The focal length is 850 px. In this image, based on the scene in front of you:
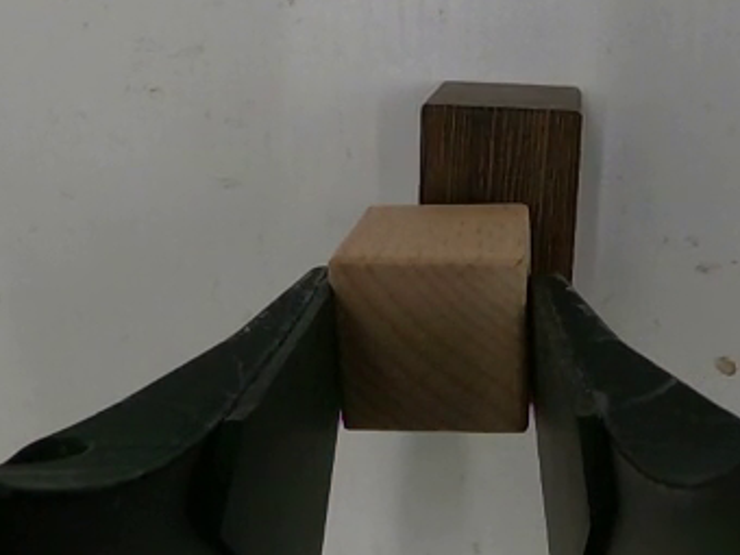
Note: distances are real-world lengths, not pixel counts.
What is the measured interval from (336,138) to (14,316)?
96 millimetres

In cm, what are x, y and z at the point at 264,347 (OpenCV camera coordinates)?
(-1.3, 0.8, 10.9)

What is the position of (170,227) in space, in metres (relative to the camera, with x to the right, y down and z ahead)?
(-0.046, -0.012, 0.204)

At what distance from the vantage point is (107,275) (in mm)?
213

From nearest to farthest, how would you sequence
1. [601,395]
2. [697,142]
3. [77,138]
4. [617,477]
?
[617,477] → [601,395] → [697,142] → [77,138]

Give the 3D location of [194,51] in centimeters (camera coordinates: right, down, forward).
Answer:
(-3.8, -5.0, 18.7)

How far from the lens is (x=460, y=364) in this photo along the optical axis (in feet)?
0.429

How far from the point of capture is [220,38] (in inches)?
7.29

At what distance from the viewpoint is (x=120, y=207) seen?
20.6 centimetres

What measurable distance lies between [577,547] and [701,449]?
1.9cm

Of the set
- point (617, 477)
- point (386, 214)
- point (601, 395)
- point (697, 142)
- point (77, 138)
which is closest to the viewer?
point (617, 477)

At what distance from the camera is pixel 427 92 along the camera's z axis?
0.180 m

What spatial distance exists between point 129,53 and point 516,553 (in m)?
0.151

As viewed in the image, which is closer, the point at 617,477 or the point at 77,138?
the point at 617,477

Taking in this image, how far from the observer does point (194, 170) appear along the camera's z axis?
0.198 metres

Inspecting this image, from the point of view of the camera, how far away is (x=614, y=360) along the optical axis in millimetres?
99

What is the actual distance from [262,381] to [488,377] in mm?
44

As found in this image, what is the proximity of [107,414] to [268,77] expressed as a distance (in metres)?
0.110

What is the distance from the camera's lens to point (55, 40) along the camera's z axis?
19.4cm

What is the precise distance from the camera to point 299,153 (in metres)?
0.191

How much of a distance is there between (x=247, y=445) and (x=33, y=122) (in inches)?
5.60

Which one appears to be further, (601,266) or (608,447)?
(601,266)

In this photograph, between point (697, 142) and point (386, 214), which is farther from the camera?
point (697, 142)
